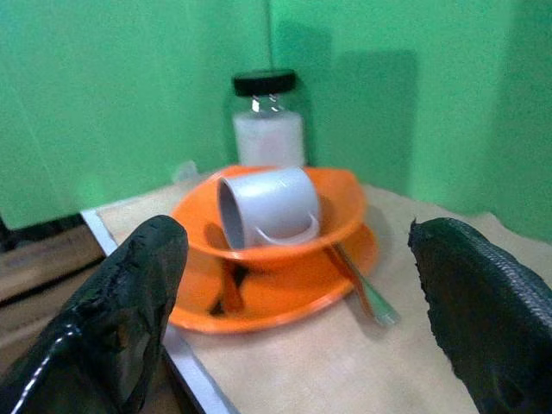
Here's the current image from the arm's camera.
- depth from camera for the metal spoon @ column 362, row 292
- 28 cm
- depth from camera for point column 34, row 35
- 43 cm
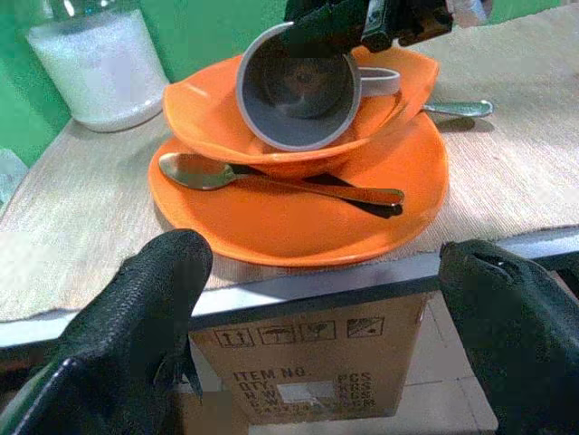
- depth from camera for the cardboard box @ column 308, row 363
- 58 cm
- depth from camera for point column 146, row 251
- 8 cm
